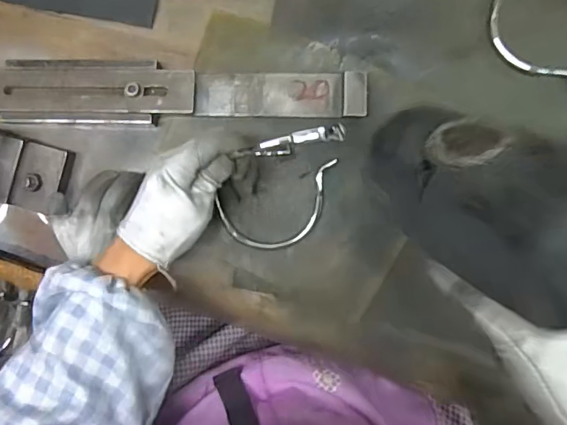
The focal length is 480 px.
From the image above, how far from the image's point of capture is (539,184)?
193 mm

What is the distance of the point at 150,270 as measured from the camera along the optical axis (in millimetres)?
355

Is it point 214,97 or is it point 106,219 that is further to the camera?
point 214,97

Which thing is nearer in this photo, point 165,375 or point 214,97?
point 165,375

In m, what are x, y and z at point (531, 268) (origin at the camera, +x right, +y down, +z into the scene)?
(0.086, 0.019, 0.189)

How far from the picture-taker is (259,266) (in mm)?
444

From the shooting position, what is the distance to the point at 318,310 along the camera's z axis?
457 millimetres

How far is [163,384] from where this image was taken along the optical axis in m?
0.385

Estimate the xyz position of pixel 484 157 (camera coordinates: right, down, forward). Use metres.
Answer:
(0.080, -0.023, 0.209)

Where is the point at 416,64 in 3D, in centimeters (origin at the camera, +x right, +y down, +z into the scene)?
(11.7, -13.4, 44.2)

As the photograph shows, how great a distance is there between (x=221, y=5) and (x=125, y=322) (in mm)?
294

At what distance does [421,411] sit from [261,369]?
0.499ft

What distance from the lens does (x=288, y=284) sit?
0.451 meters

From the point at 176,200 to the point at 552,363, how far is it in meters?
0.230

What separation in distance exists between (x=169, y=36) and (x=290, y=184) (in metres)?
0.181

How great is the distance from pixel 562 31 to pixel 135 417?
476 mm

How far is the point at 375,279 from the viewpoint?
0.452m

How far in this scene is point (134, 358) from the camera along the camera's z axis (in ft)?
1.190

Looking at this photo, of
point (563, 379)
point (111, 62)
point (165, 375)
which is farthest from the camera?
point (111, 62)

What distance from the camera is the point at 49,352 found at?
13.05 inches

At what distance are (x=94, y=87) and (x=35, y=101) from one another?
6.1 cm

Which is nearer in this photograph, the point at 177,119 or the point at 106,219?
the point at 106,219

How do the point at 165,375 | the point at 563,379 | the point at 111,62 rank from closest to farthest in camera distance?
the point at 563,379
the point at 165,375
the point at 111,62
